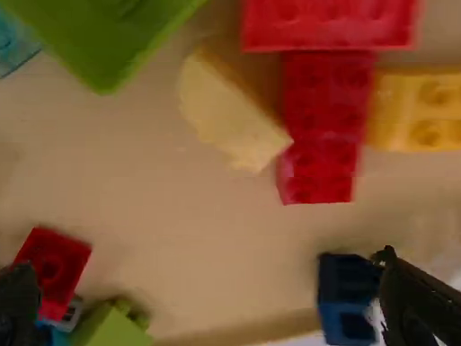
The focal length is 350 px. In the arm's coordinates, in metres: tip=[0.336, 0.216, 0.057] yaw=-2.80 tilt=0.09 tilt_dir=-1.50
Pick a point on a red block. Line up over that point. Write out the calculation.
Red block: at (324, 2)
Spot straight below the gripper: (205, 164)
Error right in the picture: about 0.043 m
Error up in the picture: about 0.071 m
Picture right, in the arm's axes = (cos(yaw), sin(yaw)) = (cos(-2.80), sin(-2.80)) = (-0.942, -0.335)
Picture up, in the arm's axes = (-sin(yaw), cos(yaw)) = (0.335, -0.942)
Move = error right * picture right + error up * picture up = 0.043 * (-0.942, -0.335) + 0.071 * (0.335, -0.942) = (-0.017, -0.081) m
Goal = tip + move = (0.336, 0.216) + (-0.017, -0.081) = (0.319, 0.135) m
Length of the move = sqrt((-0.017)^2 + (-0.081)^2) = 0.083 m
Already lined up (within 0.02 m)? 0.083 >= 0.02, so no
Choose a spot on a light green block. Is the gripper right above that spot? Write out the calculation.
Light green block: at (113, 336)
Spot straight below the gripper: (205, 164)
Error right in the picture: about -0.049 m
Error up in the picture: about -0.094 m
Picture right, in the arm's axes = (cos(yaw), sin(yaw)) = (cos(-2.80), sin(-2.80)) = (-0.942, -0.335)
Picture up, in the arm's axes = (-sin(yaw), cos(yaw)) = (0.335, -0.942)
Move = error right * picture right + error up * picture up = -0.049 * (-0.942, -0.335) + (-0.094) * (0.335, -0.942) = (0.015, 0.105) m
Goal = tip + move = (0.336, 0.216) + (0.015, 0.105) = (0.351, 0.321) m
Length of the move = sqrt(0.015^2 + 0.105^2) = 0.106 m
Lined up (within 0.02 m)? 0.106 >= 0.02, so no
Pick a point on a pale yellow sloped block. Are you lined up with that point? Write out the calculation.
Pale yellow sloped block: at (229, 119)
Spot straight below the gripper: (205, 164)
Error right in the picture: about 0.009 m
Error up in the picture: about 0.031 m
Picture right, in the arm's axes = (cos(yaw), sin(yaw)) = (cos(-2.80), sin(-2.80)) = (-0.942, -0.335)
Picture up, in the arm's axes = (-sin(yaw), cos(yaw)) = (0.335, -0.942)
Move = error right * picture right + error up * picture up = 0.009 * (-0.942, -0.335) + 0.031 * (0.335, -0.942) = (0.002, -0.032) m
Goal = tip + move = (0.336, 0.216) + (0.002, -0.032) = (0.338, 0.184) m
Length of the move = sqrt(0.002^2 + (-0.032)^2) = 0.032 m
Lined up (within 0.02 m)? 0.032 >= 0.02, so no
